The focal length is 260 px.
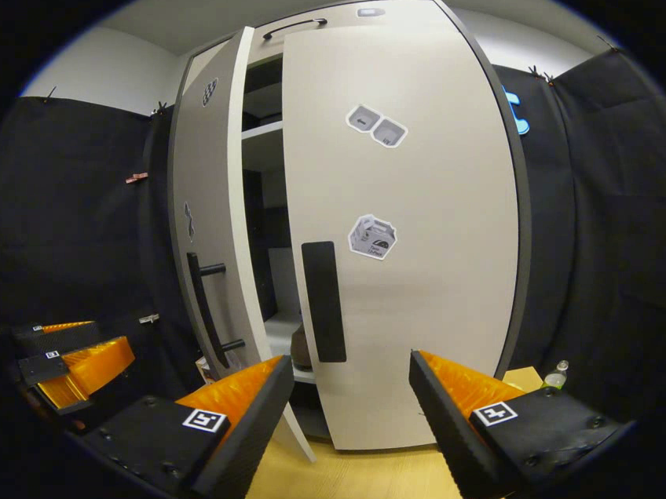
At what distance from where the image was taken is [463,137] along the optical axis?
0.783ft

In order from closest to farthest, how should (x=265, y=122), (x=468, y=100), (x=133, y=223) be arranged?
(x=468, y=100), (x=265, y=122), (x=133, y=223)

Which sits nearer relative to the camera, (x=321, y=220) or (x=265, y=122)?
(x=321, y=220)

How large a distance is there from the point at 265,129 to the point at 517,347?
1.342 metres

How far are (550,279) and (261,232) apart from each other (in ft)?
3.787

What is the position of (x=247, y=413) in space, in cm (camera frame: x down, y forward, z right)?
(7.6, 7.9, -3.6)

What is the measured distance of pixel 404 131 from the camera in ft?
0.832

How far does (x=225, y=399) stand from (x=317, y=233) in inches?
9.27

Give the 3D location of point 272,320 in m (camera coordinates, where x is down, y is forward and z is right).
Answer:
(0.216, 0.641, -0.162)

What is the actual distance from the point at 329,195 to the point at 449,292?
0.194m

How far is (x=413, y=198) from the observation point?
267 mm

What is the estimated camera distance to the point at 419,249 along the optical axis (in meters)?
0.276

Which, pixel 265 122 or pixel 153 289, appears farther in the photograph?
pixel 153 289

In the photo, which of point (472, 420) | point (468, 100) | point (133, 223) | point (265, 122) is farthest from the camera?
point (133, 223)

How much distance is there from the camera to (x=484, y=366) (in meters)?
0.277

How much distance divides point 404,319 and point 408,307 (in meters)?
0.020

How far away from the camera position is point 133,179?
96.6 cm

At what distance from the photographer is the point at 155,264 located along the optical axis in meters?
1.020

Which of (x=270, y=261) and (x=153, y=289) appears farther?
(x=153, y=289)

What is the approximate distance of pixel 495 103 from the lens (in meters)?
0.217

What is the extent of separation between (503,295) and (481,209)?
0.126 meters

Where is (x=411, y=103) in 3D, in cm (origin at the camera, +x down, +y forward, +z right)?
(-19.8, 24.4, 9.1)

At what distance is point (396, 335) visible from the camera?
0.301 m
